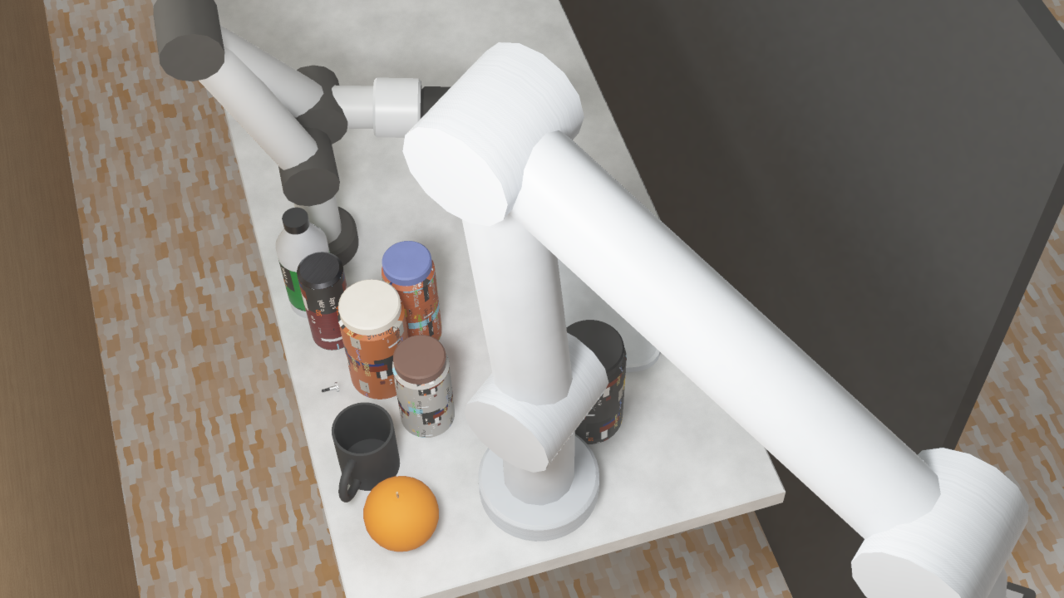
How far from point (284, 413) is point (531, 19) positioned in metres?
0.906

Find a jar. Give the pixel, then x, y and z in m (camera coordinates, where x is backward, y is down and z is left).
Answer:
(423,386), at (-1.589, 0.096, 0.118)

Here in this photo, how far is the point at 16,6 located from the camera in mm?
2753

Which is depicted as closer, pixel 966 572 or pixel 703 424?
pixel 966 572

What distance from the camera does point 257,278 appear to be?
2.765 meters

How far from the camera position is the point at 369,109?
5.626 feet

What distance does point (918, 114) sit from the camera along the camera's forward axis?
1.488m

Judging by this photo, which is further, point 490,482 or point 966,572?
point 490,482

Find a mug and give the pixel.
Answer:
(364, 437)

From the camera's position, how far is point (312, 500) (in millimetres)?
2489

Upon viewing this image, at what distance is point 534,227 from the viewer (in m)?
1.167

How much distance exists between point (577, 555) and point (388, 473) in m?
0.230

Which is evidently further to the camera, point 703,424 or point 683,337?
point 703,424

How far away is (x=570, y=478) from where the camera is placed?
1.587m

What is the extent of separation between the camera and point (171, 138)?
297.6 centimetres

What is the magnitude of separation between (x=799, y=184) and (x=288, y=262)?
2.165 ft

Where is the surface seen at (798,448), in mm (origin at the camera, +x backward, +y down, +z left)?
(-1147, 118, -210)

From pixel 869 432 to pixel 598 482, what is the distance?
509 millimetres

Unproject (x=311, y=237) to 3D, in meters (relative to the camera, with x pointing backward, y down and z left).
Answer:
(-1.684, -0.071, 0.255)
